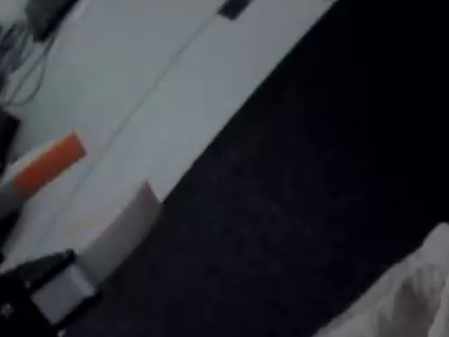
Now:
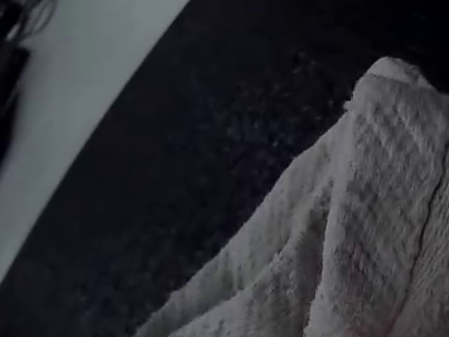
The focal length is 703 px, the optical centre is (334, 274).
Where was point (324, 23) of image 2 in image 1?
[358, 163]
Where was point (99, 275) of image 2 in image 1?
[183, 331]
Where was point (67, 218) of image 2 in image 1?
[133, 286]
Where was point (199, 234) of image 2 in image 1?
[278, 304]
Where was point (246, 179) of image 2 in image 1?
[312, 270]
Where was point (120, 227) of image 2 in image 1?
[198, 296]
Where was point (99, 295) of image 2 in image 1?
out of view
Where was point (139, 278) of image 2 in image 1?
[227, 333]
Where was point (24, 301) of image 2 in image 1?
out of view
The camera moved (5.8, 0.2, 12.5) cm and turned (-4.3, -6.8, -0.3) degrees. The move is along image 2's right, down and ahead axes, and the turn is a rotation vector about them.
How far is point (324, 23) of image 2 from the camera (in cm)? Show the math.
In image 1: (358, 163)
Lens distortion: too large to triangulate
Estimated depth ≈ 22.5 cm
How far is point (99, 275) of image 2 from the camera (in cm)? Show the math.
In image 1: (183, 331)
Lens distortion: too large to triangulate
Estimated depth ≈ 27.6 cm
